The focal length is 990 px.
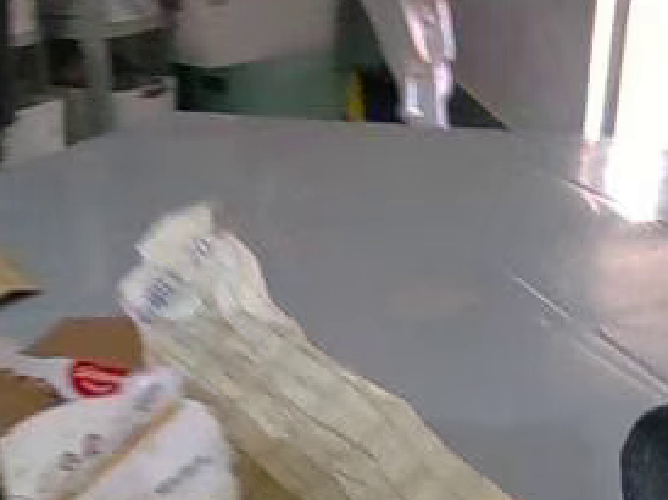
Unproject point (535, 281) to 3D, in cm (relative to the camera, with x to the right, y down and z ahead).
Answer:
(9.2, 1.6, 46.9)

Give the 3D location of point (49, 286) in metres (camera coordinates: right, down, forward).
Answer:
(-0.136, 0.017, 0.461)

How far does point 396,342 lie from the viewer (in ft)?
1.315

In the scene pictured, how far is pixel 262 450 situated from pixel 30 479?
0.179ft

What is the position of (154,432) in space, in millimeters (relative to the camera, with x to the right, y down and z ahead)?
(-40, 41, 213)

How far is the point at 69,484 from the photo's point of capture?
0.691 feet

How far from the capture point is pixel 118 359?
34.7cm

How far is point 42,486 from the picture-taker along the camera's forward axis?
0.703ft

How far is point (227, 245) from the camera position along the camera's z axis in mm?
254

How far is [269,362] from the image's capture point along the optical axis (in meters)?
0.235

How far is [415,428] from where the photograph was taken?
23.5cm

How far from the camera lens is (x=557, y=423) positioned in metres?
0.335

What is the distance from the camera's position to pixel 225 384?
0.231 meters
